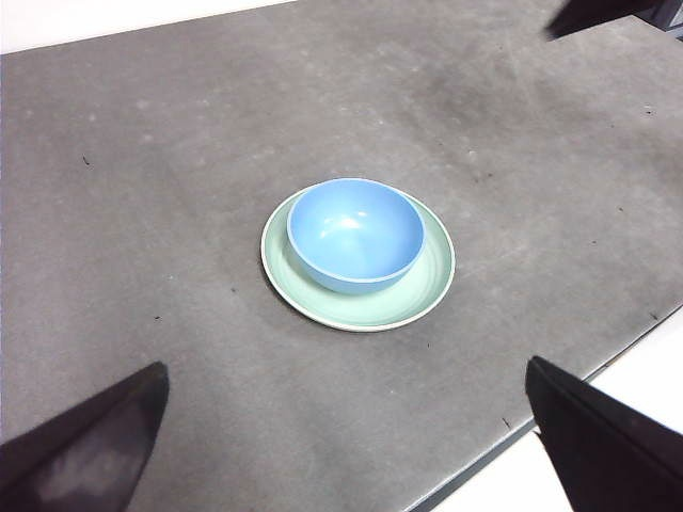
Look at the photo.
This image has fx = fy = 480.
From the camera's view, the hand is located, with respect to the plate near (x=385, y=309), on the left.
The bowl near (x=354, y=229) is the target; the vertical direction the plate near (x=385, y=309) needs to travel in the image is up.
